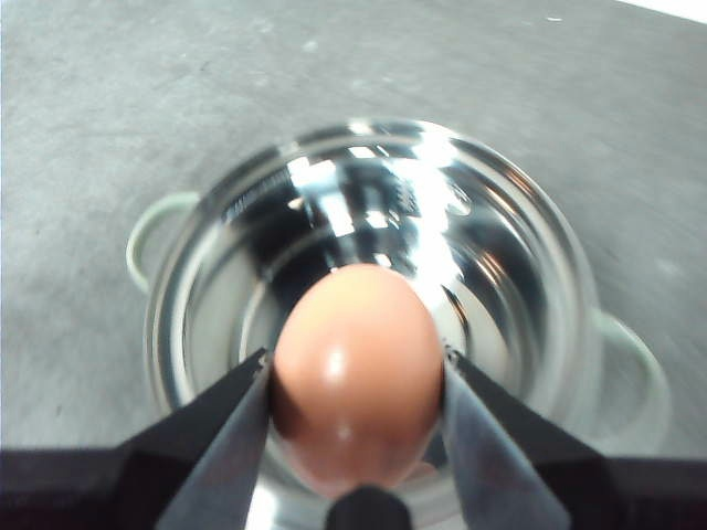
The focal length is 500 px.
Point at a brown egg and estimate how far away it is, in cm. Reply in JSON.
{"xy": [357, 387], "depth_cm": 10.4}
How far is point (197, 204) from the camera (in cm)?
30.3
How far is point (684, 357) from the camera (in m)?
0.36
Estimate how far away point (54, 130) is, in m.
0.53
